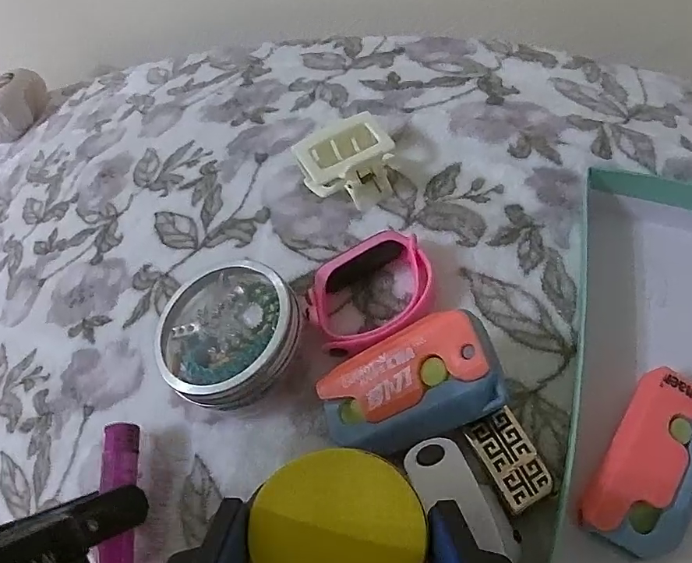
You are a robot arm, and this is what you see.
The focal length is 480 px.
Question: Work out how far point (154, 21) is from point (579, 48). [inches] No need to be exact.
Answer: 18 in

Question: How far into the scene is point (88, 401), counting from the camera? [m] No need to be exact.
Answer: 0.23 m

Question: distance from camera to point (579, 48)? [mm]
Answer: 333 mm

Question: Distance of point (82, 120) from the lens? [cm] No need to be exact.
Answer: 46 cm

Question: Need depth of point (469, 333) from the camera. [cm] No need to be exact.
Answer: 16 cm

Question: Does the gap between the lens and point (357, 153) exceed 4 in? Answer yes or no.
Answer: yes

